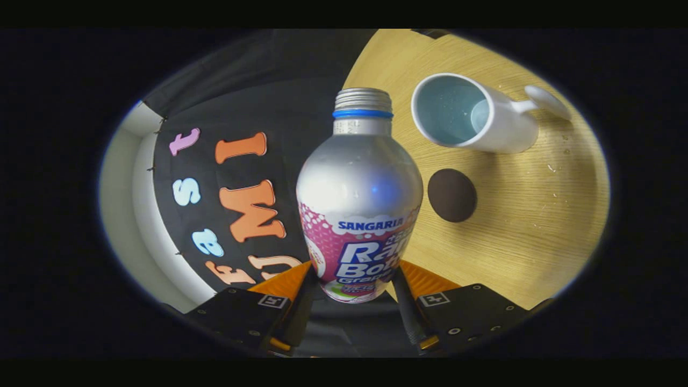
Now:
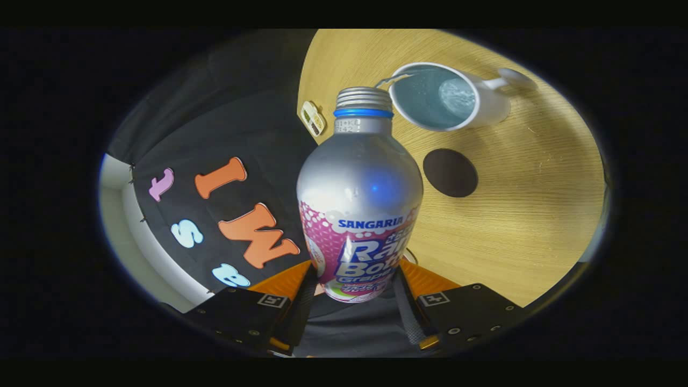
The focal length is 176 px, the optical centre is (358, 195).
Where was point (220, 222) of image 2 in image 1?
[222, 189]
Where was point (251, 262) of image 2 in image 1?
[234, 234]
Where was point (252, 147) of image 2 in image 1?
[281, 126]
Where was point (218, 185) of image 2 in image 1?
[235, 154]
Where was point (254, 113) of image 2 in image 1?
[296, 95]
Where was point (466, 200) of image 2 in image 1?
[457, 226]
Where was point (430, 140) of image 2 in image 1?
[443, 158]
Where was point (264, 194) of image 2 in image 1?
[274, 172]
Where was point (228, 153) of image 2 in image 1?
[257, 127]
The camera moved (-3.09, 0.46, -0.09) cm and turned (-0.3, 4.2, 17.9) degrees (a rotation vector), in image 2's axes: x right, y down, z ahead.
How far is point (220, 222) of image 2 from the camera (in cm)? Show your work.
Match in image 1: (222, 189)
Lens distortion: too large to triangulate
Depth ≈ 47.8 cm
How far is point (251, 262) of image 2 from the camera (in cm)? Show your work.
Match in image 1: (234, 234)
Lens distortion: too large to triangulate
Depth ≈ 49.9 cm
